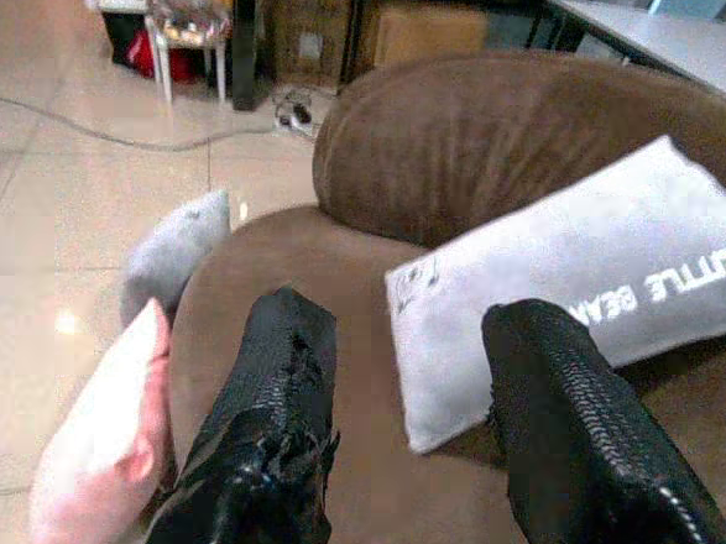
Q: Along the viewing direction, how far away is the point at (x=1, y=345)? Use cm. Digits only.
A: 108.9
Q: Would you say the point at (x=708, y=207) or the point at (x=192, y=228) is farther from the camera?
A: point at (x=192, y=228)
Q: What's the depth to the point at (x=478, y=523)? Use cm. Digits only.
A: 52.3
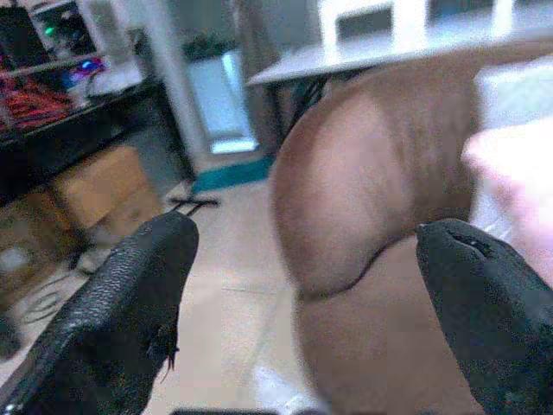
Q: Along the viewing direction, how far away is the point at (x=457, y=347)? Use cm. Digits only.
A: 8.1
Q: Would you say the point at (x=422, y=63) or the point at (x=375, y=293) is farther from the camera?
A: point at (x=422, y=63)
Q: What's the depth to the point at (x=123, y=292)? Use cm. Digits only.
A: 6.4
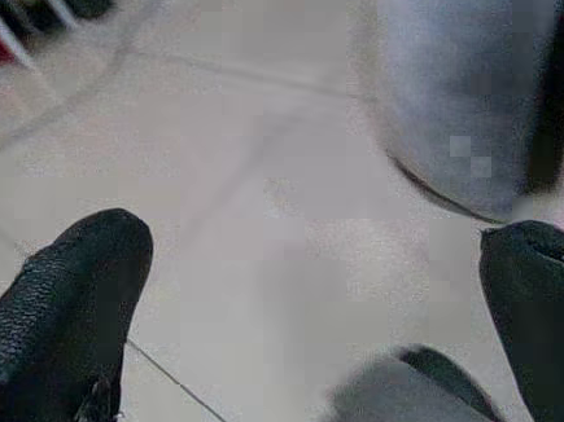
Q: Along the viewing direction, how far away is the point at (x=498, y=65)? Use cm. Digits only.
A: 56.6
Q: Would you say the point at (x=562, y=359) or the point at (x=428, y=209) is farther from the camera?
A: point at (x=428, y=209)
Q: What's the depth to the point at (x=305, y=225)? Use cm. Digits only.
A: 82.0
